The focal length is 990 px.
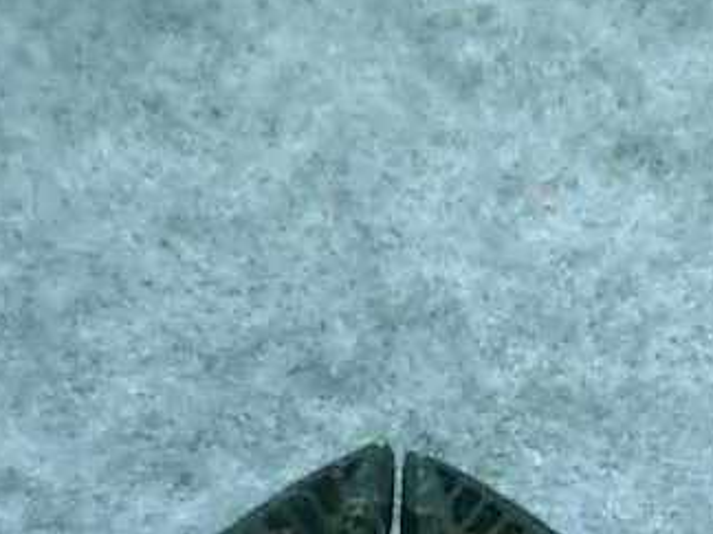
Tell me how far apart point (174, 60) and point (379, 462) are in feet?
0.21

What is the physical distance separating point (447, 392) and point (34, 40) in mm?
77

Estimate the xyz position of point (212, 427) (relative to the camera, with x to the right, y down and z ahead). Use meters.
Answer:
(-0.019, 0.022, 0.138)

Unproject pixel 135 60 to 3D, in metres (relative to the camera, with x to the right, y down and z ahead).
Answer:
(-0.031, -0.029, 0.147)

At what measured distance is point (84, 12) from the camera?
14.8 centimetres

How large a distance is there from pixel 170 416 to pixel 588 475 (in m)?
0.06

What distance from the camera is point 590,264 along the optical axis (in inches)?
5.41

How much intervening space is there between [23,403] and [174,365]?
2.1 centimetres

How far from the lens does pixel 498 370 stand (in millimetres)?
136

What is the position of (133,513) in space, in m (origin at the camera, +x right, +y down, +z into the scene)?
(-0.030, 0.033, 0.136)

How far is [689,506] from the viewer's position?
13.1 cm

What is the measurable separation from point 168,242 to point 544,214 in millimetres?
53

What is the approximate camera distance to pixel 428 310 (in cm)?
13.8

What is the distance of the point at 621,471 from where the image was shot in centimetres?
13.3

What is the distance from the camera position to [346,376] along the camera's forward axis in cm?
13.7

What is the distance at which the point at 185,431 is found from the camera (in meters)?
0.14

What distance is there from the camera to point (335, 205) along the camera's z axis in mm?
141
